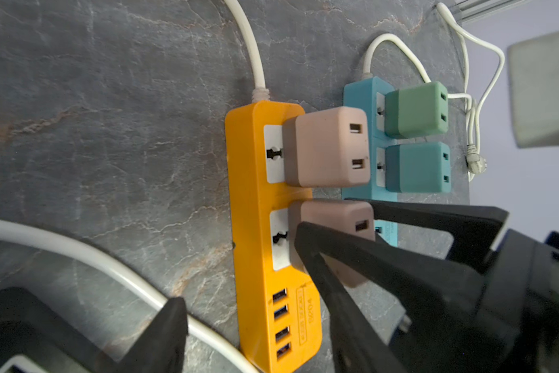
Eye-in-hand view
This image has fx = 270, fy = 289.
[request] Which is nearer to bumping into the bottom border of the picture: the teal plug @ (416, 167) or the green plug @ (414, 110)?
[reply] the teal plug
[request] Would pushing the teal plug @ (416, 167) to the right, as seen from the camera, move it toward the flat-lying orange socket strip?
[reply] no
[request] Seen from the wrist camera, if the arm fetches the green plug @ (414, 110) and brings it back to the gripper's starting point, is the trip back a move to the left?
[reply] yes
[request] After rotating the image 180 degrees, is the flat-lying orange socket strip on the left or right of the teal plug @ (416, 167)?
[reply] right
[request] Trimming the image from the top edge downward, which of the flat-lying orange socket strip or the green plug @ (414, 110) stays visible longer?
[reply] the flat-lying orange socket strip
